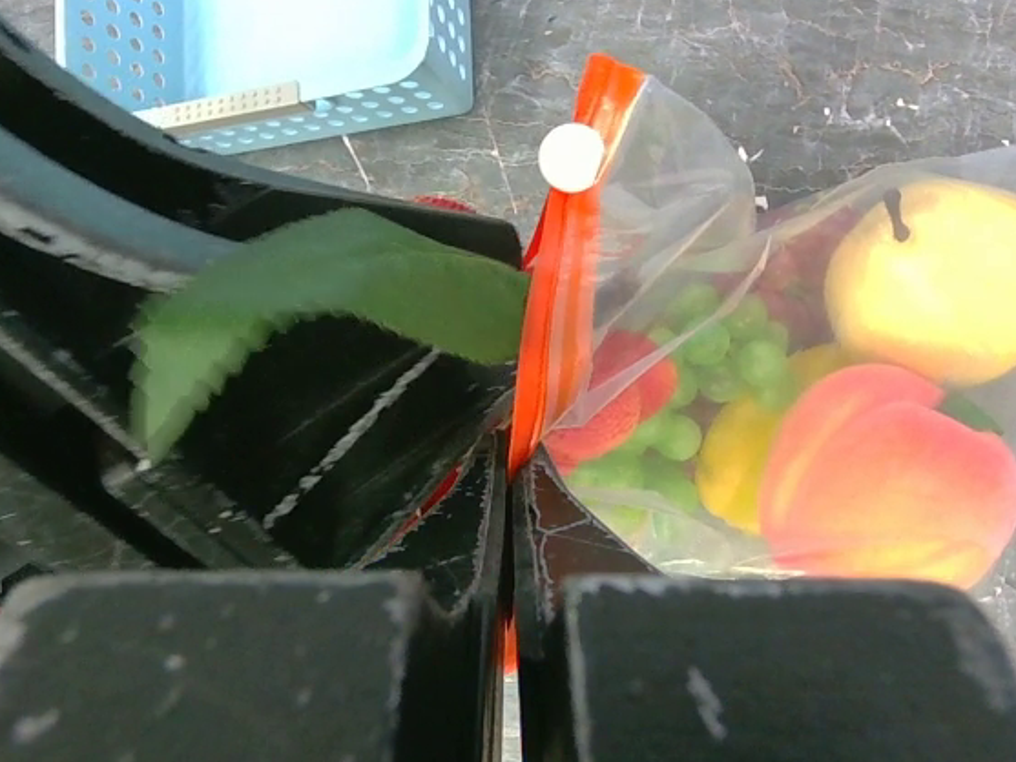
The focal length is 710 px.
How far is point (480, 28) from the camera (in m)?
0.386
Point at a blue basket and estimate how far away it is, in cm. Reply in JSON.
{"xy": [267, 35], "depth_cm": 42.4}
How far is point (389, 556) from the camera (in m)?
0.085
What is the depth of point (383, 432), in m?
0.134
